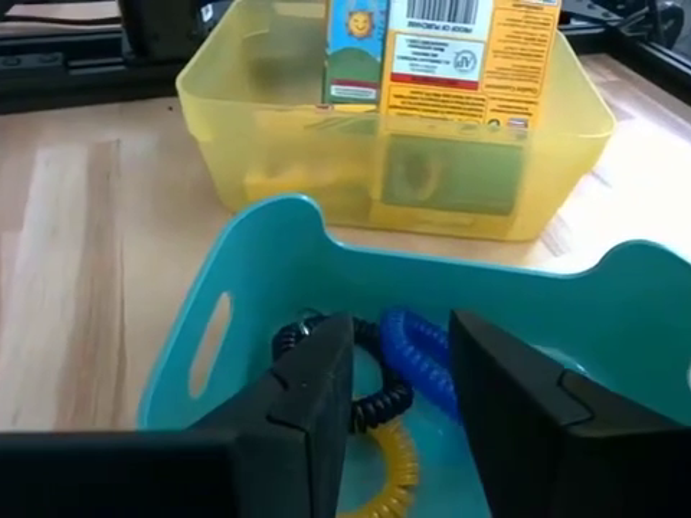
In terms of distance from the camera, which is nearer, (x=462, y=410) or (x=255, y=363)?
(x=462, y=410)

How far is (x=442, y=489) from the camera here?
0.152 m

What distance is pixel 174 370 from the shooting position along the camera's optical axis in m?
0.119

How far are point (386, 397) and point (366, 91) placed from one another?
0.543 feet

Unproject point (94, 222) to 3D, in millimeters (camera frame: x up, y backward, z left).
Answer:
(18, -233, 123)

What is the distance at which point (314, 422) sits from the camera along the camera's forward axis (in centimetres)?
6.1

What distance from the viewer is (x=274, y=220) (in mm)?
158

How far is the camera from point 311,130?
0.206 metres

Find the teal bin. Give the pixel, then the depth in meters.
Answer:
[657,308], 0.150 meters

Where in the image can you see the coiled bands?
(398, 377)

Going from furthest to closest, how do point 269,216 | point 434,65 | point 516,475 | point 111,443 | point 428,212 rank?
point 428,212 > point 434,65 > point 269,216 > point 516,475 > point 111,443

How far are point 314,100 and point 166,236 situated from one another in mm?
140

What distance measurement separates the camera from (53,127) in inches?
11.39

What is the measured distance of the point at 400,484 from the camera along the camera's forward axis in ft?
0.484

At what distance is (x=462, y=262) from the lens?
169mm

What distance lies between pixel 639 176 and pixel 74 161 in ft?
1.096

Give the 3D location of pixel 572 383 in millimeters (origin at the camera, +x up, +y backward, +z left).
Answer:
(-19, -69, -34)

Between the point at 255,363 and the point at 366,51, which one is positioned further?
the point at 366,51

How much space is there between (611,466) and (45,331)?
205 millimetres
